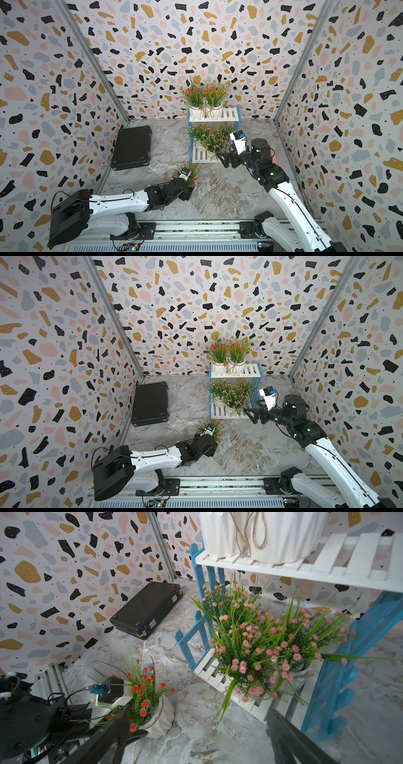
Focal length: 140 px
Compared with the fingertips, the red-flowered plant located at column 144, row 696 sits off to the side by 11 cm left.
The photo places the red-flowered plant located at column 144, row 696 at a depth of 27 cm.
